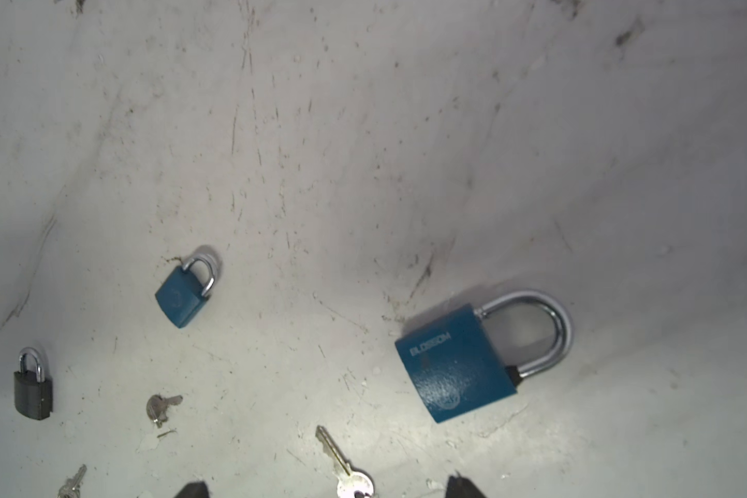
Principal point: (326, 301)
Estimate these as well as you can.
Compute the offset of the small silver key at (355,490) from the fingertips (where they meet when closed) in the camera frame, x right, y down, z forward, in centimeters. (1.7, 4.3, 8.6)
